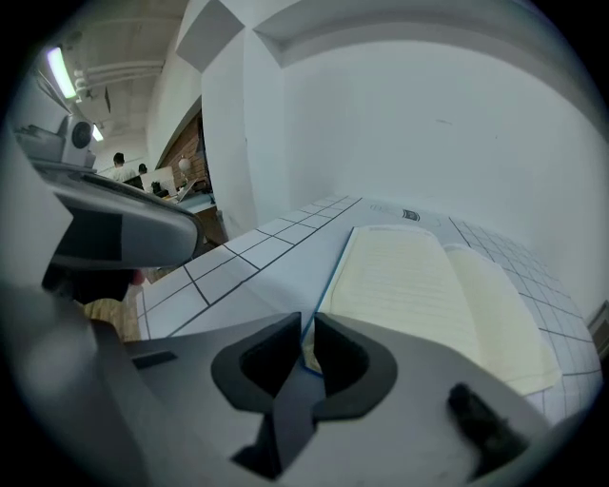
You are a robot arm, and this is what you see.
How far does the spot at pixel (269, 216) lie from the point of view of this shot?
Approximately 61.7cm
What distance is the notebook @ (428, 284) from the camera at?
Approximately 13.0cm
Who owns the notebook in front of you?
Can't tell from the photo.
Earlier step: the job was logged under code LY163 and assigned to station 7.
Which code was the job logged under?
The job was logged under code LY163.
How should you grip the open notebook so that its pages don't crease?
Gently, by the cover's edge.
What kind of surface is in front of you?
It is a white surface marked with a grid of dark lines.
